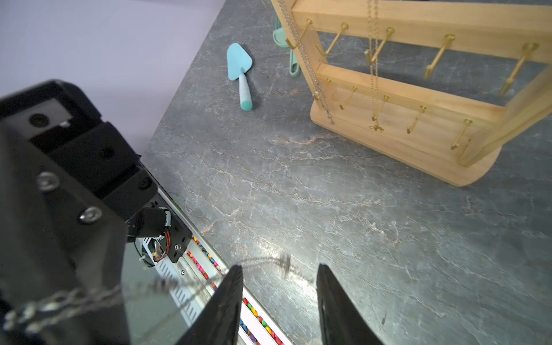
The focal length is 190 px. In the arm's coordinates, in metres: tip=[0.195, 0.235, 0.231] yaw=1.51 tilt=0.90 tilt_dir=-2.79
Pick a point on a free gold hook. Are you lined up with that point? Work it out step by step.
Free gold hook: at (343, 24)
Going straight down, the gripper lands at: (346, 253)
Offset right in the image ≈ 0.044 m
Offset up in the image ≈ 0.186 m
Image right, in the arm's axes = (cos(yaw), sin(yaw)) = (cos(1.51), sin(1.51)) = (0.061, 0.998)
Image up, in the arm's axes = (-sin(yaw), cos(yaw)) = (-0.998, 0.061)
Move = offset right × image right + offset up × image up = 0.044 × (0.061, 0.998) + 0.186 × (-0.998, 0.061) = (-0.183, 0.055) m
New position = tip + move = (0.195, 0.235) + (-0.183, 0.055) = (0.012, 0.290) m
Distance to move = √((-0.183)² + 0.055²) = 0.191 m
Lined up (within 0.02 m)? 0.191 ≥ 0.02, so no
